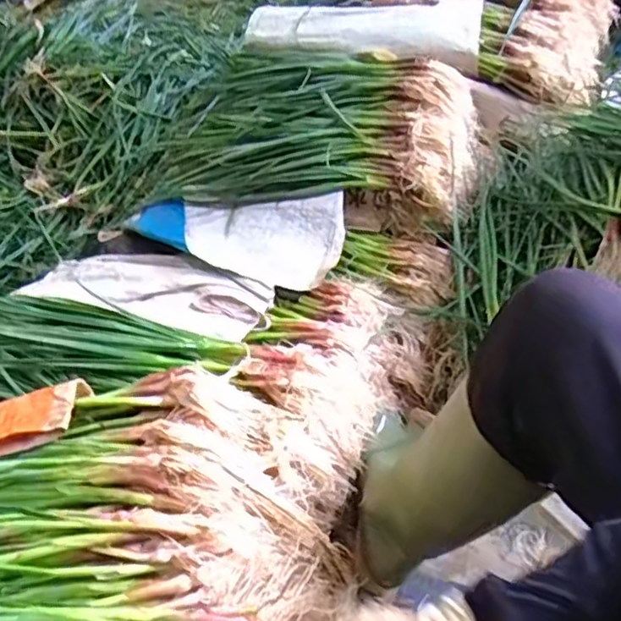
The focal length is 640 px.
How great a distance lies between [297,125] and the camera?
3.865 feet

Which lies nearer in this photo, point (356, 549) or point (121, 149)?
point (356, 549)

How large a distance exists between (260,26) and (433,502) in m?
1.172

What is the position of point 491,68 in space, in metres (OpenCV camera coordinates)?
(0.363, -0.486, 1.284)

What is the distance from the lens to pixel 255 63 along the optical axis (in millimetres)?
1325

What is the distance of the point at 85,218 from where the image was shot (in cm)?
143.3

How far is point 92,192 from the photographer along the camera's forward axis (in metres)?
1.487

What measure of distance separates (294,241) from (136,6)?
1.207m

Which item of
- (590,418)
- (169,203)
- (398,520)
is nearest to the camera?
(590,418)

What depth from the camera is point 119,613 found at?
47.8 centimetres

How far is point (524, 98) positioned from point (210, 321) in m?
0.797

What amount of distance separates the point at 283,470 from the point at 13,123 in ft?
4.373

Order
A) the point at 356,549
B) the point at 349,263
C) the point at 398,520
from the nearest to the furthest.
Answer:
1. the point at 398,520
2. the point at 356,549
3. the point at 349,263

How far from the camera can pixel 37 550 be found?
0.507 meters

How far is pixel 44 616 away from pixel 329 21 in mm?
1299

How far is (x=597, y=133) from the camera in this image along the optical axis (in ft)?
3.112

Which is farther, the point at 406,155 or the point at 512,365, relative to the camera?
the point at 406,155

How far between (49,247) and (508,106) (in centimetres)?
102.3

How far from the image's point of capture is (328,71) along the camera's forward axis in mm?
1247

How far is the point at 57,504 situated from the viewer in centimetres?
57.7

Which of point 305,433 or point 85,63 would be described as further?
point 85,63

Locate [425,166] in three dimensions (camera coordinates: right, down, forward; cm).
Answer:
(19.5, -24.3, 107.6)

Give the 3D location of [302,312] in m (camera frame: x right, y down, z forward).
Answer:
(-0.012, 0.003, 0.975)
